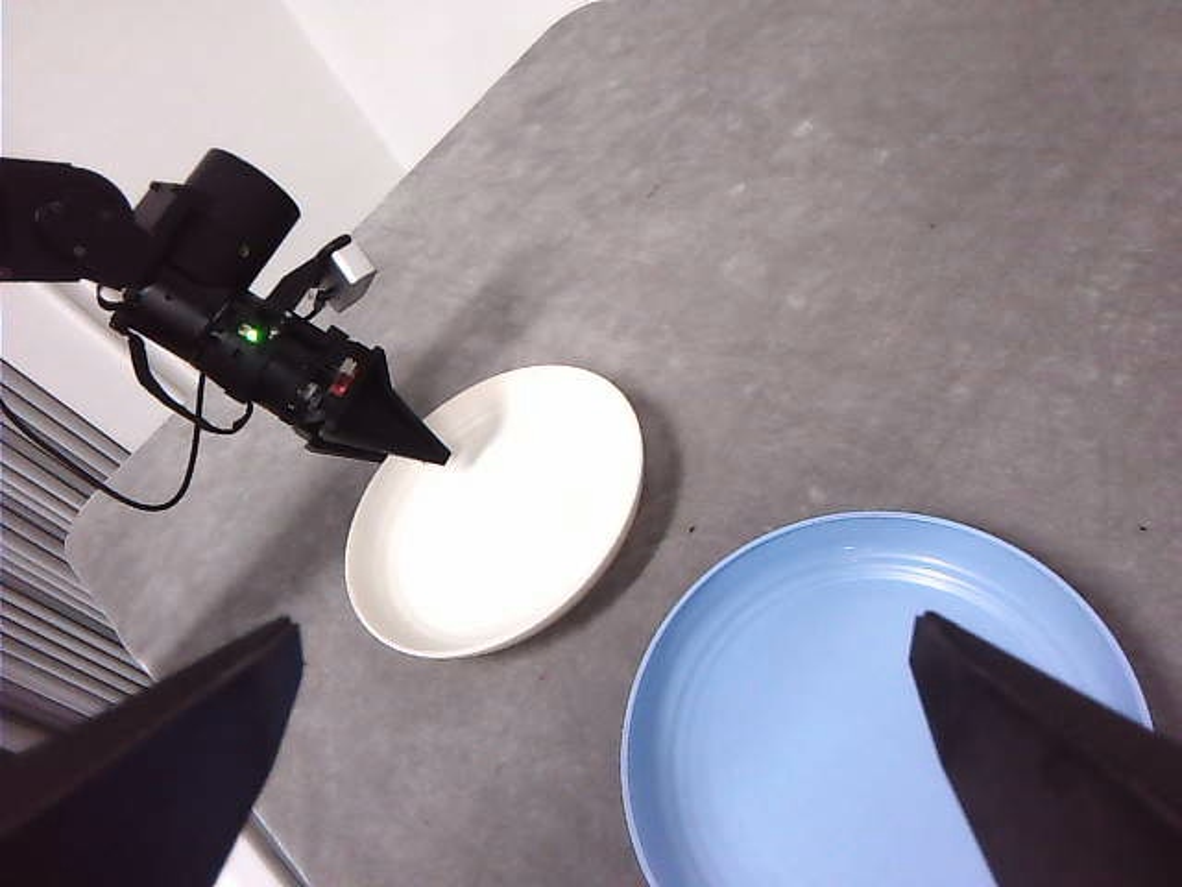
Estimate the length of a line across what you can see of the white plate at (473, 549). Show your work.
Physical span ≈ 19.3 cm
Edges: (375, 636), (619, 391)
Span in the image = √((619 − 375)² + (636 − 391)²) = 346 px
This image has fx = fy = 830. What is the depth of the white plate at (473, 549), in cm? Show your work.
Depth = focal length × physical span ÷ span in the image = 830 × 19.3 ÷ 346 = 46.3 cm
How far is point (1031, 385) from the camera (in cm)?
40.9
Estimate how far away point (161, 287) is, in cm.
43.1
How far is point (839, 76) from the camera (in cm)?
63.7
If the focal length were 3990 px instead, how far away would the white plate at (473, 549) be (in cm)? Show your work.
Depth = focal length × physical span ÷ span in the image = 3990 × 19.3 ÷ 346 = 222.6 cm
